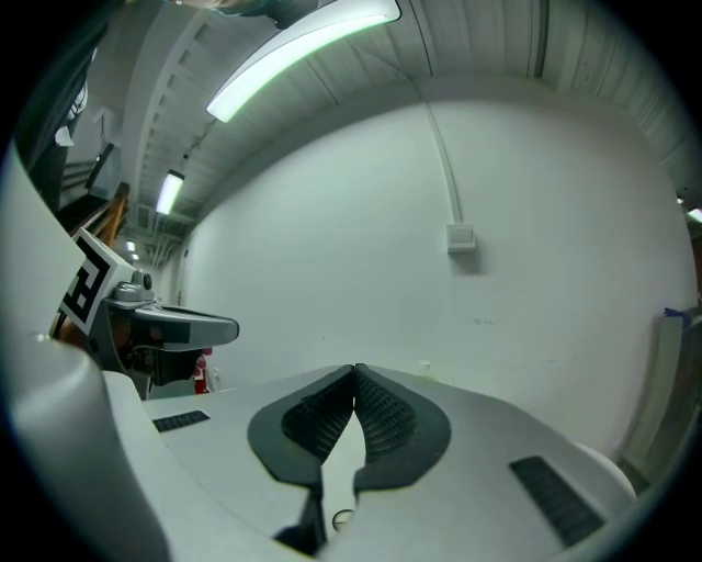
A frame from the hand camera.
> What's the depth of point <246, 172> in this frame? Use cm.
Point <246, 172> sits about 138.1 centimetres away.
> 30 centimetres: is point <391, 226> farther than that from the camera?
yes
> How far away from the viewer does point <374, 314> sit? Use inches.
Point <374, 314> sits about 24.4 inches away.
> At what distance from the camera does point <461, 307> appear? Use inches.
The depth is 19.4 inches.
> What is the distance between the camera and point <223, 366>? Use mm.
Maybe 1109 millimetres.
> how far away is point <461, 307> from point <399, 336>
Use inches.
roughly 9.1 inches
